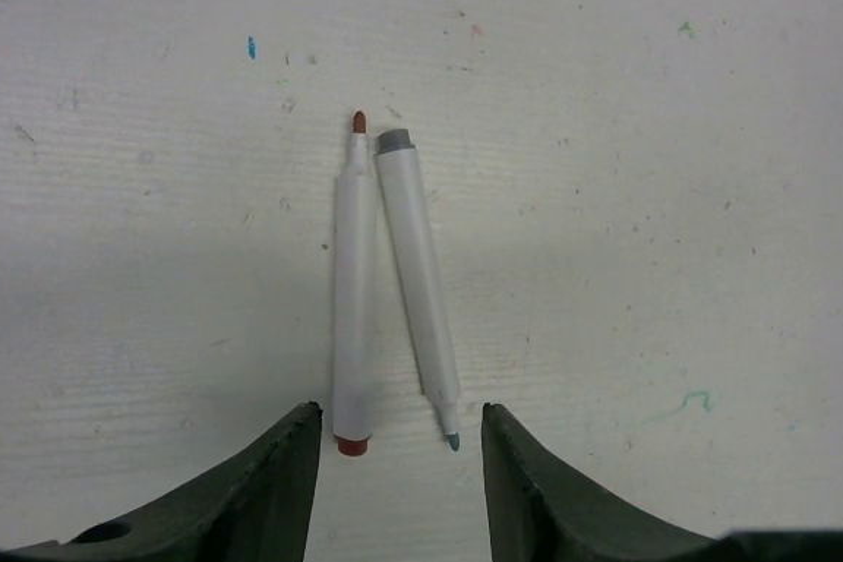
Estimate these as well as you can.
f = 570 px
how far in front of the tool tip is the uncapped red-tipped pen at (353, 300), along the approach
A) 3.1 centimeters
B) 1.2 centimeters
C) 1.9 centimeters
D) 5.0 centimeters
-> D) 5.0 centimeters
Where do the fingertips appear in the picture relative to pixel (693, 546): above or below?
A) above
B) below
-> A) above
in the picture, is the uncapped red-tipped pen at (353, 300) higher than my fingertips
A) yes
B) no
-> A) yes
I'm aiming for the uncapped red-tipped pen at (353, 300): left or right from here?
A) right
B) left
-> B) left
